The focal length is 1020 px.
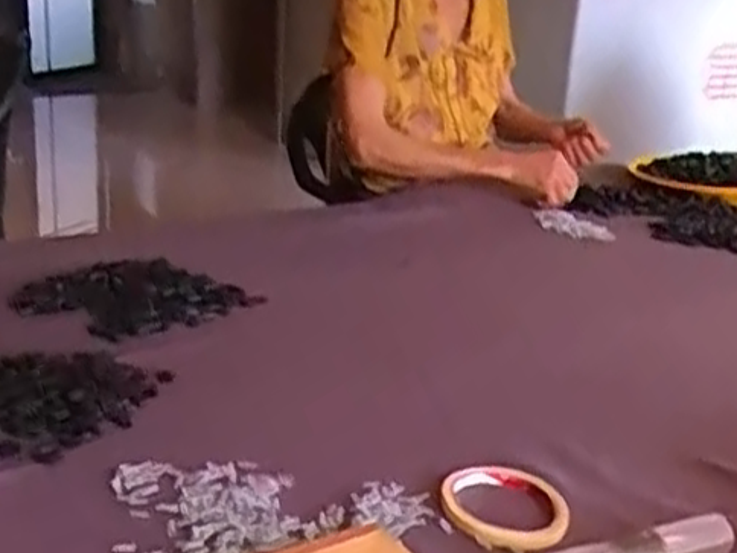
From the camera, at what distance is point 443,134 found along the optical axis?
1789mm

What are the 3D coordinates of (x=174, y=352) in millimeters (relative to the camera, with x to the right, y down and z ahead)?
(-192, 75, 1001)

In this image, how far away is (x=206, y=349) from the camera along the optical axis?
3.391ft

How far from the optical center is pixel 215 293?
116.1cm

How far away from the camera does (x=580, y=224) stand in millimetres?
1562

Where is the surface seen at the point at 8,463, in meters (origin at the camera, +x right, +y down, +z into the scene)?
(-0.275, 0.143, 0.769)

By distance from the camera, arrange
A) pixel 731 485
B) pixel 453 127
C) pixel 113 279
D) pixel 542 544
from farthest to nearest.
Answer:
pixel 453 127, pixel 113 279, pixel 731 485, pixel 542 544

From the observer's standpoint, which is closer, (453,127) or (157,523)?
(157,523)

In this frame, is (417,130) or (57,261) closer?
(57,261)

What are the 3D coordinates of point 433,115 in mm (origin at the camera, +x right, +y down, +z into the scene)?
(111, -278, 1768)

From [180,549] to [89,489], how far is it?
4.26 inches

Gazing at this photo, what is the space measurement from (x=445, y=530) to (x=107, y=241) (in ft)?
2.568

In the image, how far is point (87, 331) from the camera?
3.556 feet

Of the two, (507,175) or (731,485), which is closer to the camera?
(731,485)

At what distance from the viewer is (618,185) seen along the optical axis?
1684 mm

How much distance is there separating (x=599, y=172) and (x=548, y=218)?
165 millimetres

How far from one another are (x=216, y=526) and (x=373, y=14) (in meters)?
1.122

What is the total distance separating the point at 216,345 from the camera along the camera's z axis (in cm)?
105.8

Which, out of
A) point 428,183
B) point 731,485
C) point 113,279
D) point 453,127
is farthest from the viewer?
point 453,127

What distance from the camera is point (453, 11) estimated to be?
175.8cm

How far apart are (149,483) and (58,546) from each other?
83 millimetres

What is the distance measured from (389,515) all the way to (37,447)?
0.963ft

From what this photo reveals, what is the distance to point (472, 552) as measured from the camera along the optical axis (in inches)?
27.88
